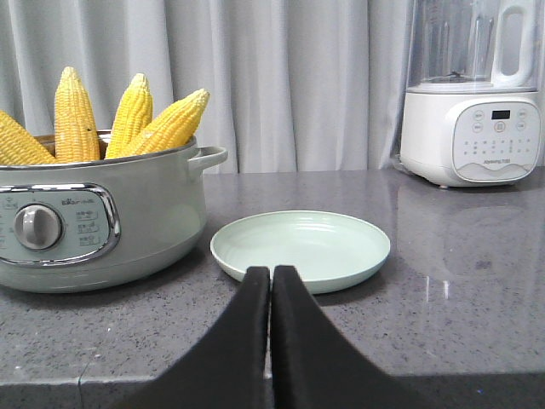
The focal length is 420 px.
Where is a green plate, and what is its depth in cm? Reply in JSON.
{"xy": [300, 249], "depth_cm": 49.5}
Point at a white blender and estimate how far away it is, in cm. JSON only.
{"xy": [470, 95], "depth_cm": 69.3}
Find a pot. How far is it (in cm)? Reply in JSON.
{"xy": [94, 221], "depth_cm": 37.5}
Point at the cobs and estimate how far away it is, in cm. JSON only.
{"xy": [75, 115], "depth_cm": 52.5}
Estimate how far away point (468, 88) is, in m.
0.708
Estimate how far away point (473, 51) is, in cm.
73.7
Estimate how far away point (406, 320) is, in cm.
36.6
